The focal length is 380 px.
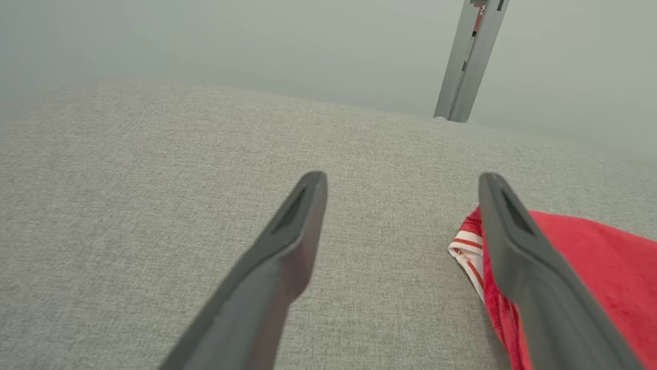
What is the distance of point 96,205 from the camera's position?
0.27 metres

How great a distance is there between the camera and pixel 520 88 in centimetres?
70.2

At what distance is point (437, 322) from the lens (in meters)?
0.22

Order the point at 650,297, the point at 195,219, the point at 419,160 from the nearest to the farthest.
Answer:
1. the point at 650,297
2. the point at 195,219
3. the point at 419,160

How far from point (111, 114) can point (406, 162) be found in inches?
10.95

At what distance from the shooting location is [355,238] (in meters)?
0.26

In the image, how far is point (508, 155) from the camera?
0.38 metres

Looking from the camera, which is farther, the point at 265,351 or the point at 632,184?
the point at 632,184

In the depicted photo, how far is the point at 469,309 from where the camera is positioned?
22.3 centimetres

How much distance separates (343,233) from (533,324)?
0.20 m

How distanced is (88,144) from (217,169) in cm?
11.0

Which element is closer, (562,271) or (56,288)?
(562,271)

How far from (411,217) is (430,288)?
0.211 ft

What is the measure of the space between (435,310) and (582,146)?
352mm

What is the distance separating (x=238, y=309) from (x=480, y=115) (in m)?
0.77

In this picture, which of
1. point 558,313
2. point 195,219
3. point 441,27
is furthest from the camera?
point 441,27

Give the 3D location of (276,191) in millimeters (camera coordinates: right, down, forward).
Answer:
(-38, 4, 295)

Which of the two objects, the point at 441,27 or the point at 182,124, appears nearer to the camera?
the point at 182,124

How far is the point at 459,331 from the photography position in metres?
0.21

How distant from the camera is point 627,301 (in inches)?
7.65

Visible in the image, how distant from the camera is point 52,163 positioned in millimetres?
310

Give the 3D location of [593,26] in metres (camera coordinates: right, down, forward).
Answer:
(0.495, -0.297, 0.617)

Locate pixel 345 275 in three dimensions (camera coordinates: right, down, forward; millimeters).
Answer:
(12, 56, 239)
